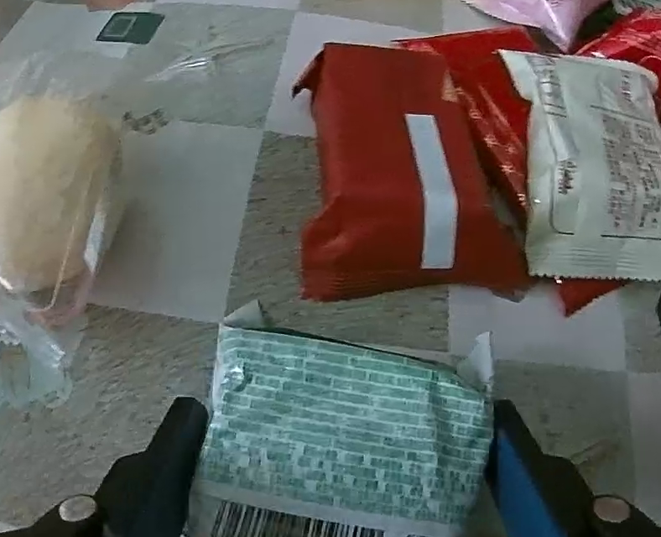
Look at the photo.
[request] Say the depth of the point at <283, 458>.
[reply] 0.10 m
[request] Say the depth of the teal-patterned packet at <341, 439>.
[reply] 0.10 m
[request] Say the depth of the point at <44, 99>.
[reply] 0.11 m
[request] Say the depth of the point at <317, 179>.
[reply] 0.16 m
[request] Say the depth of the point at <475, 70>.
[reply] 0.17 m
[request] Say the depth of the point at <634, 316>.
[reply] 0.15 m
